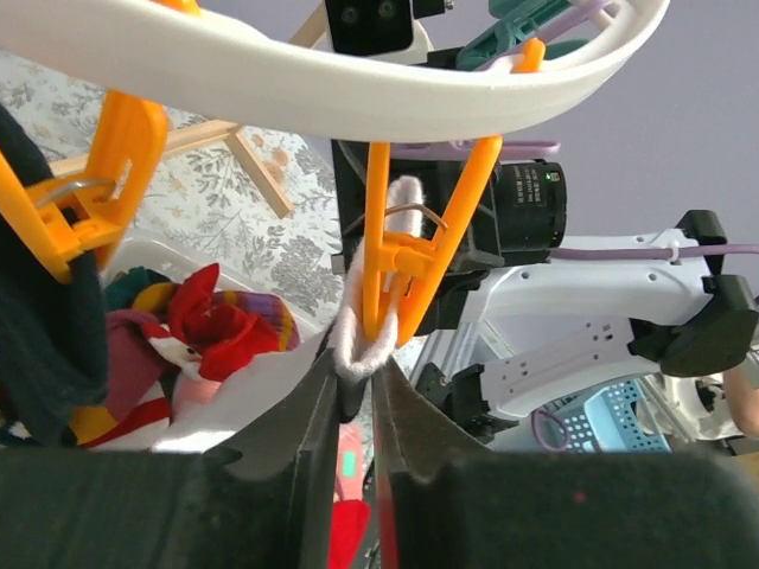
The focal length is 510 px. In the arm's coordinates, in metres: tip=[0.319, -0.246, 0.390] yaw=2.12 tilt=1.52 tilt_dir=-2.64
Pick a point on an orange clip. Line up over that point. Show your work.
Orange clip: at (408, 266)
Spot straight below the gripper: (356, 353)
Offset right in the picture ≈ -0.010 m (measured in the arm's xy plane; from this camera angle, the point appears right of the landing spot)
Offset up in the picture ≈ 0.008 m
Picture right, in the arm's axes = (cos(yaw), sin(yaw)) = (cos(2.12), sin(2.12)) = (-0.522, 0.853)
Picture up, in the arm's axes = (-sin(yaw), cos(yaw)) = (-0.853, -0.522)
Move = offset right * picture right + offset up * picture up = -0.010 * (-0.522, 0.853) + 0.008 * (-0.853, -0.522) = (-0.002, -0.013) m
Target = tip + move = (0.319, -0.246) + (-0.002, -0.013) = (0.317, -0.259) m
Distance to move = sqrt((-0.002)^2 + (-0.013)^2) = 0.013 m
Lined up before the move (within 0.02 m)? 0.013 < 0.02, so yes
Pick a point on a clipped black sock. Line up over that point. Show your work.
Clipped black sock: at (42, 314)
Spot straight below the gripper: (356, 353)
Offset right in the picture ≈ -0.072 m
Offset up in the picture ≈ 0.029 m
Picture right, in the arm's axes = (cos(yaw), sin(yaw)) = (cos(2.12), sin(2.12)) = (-0.522, 0.853)
Picture up, in the arm's axes = (-sin(yaw), cos(yaw)) = (-0.853, -0.522)
Move = offset right * picture right + offset up * picture up = -0.072 * (-0.522, 0.853) + 0.029 * (-0.853, -0.522) = (0.013, -0.077) m
Target = tip + move = (0.319, -0.246) + (0.013, -0.077) = (0.332, -0.323) m
Distance to move = sqrt(0.013^2 + (-0.077)^2) = 0.078 m
Lined up before the move (within 0.02 m)? 0.078 >= 0.02, so no
